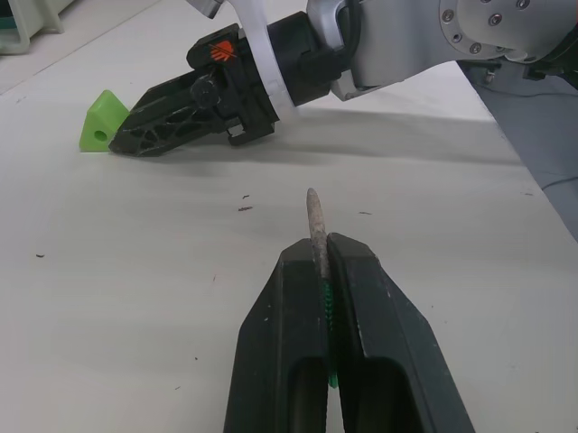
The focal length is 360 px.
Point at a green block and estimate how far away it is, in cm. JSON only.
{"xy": [107, 113], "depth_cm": 21.7}
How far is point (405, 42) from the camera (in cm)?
19.3
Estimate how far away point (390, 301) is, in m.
0.068
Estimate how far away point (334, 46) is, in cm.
19.3
